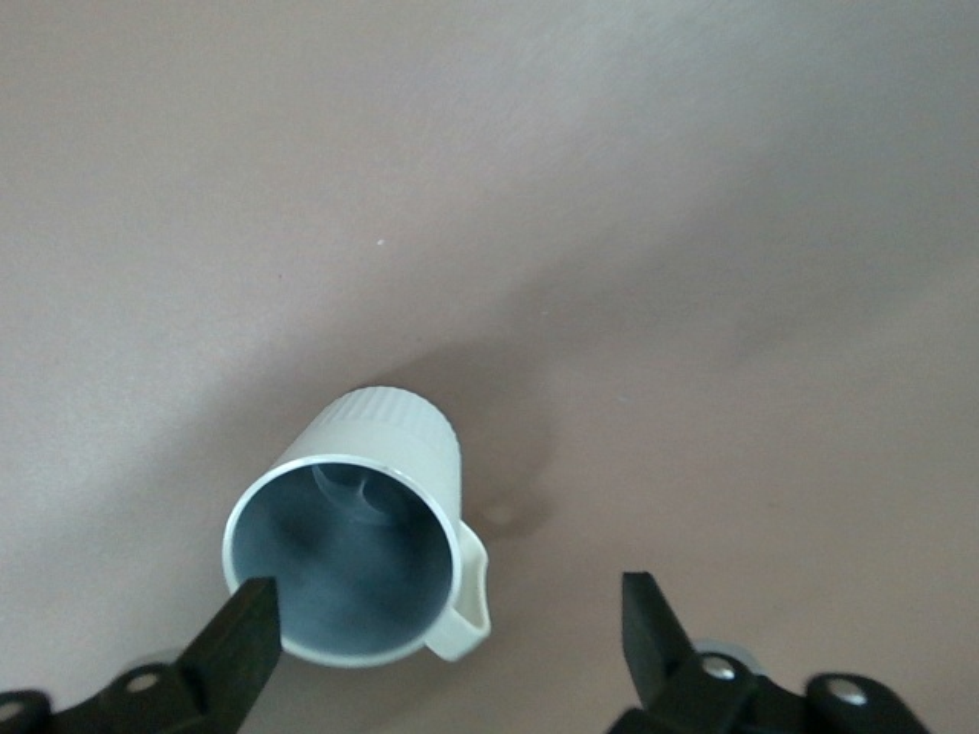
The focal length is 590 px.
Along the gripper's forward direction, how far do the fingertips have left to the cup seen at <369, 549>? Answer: 80 mm
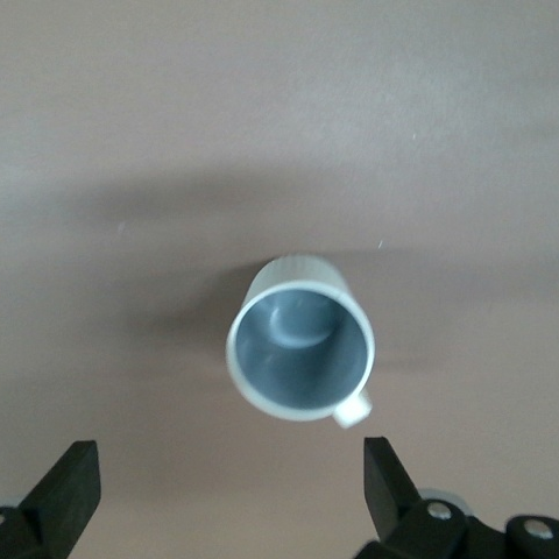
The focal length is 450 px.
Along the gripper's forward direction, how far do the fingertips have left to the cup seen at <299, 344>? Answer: 184 mm
